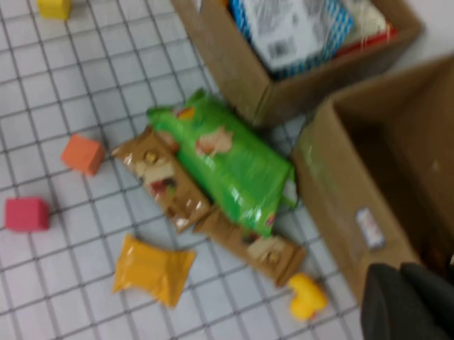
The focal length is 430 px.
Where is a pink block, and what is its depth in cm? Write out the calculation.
Position in the image: (25, 212)
Opposite edges: (26, 197), (26, 231)
Size in pixels = 231 - 197 = 34 px
Real size ≈ 3.8 cm
Distance from the camera = focal length · real size / size in pixels = 430 · 3.8 / 34 = 48.1 cm
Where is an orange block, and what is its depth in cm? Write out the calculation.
Position in the image: (82, 155)
Opposite edges: (76, 169), (91, 139)
Size in pixels = √((91 - 76)² + (169 - 139)²) = 34 px
Real size ≈ 4.1 cm
Distance from the camera = focal length · real size / size in pixels = 430 · 4.1 / 34 = 51.9 cm
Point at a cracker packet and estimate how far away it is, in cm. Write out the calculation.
Position in the image: (150, 159)
Opposite edges: (134, 138), (201, 216)
Size in pixels = √((201 - 134)² + (216 - 138)²) = 103 px
Real size ≈ 13.1 cm
Distance from the camera = focal length · real size / size in pixels = 430 · 13.1 / 103 = 54.7 cm
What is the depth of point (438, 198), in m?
0.581
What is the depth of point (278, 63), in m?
0.479
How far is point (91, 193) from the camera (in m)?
0.536
